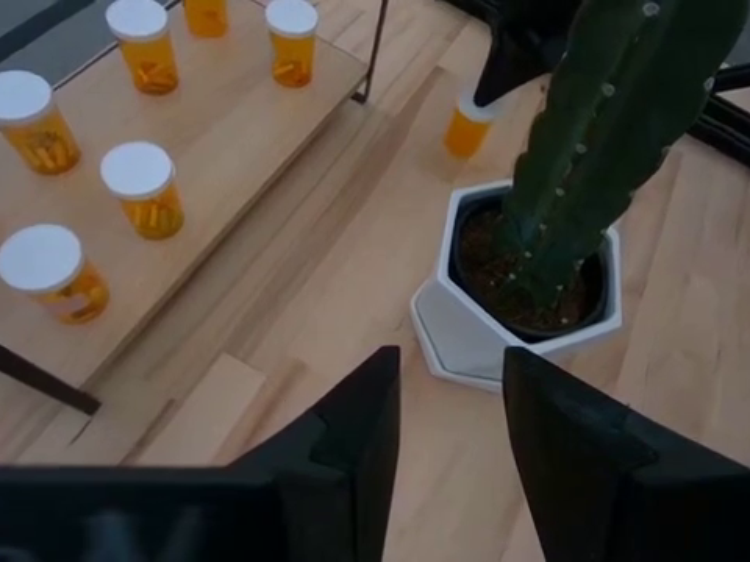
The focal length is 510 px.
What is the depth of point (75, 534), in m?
0.03
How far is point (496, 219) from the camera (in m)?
0.36
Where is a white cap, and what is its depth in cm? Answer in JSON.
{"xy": [39, 258], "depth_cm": 30.3}
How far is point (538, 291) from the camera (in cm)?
33.5
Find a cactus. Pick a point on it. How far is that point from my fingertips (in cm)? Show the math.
Where the fingertips would meet: at (459, 374), depth ≈ 11.0 cm
Cactus: at (647, 52), depth ≈ 19.2 cm
Ahead = object depth − fingertip depth = 19.2 − 11.0 = 8.2 cm
Right of the fingertips ≈ 8.0 cm
Down from the fingertips ≈ -10.8 cm
Straight-line distance = √(ahead² + right² + down²) = √(8.2² + 8.0² + (-10.8)²) = 15.7 cm
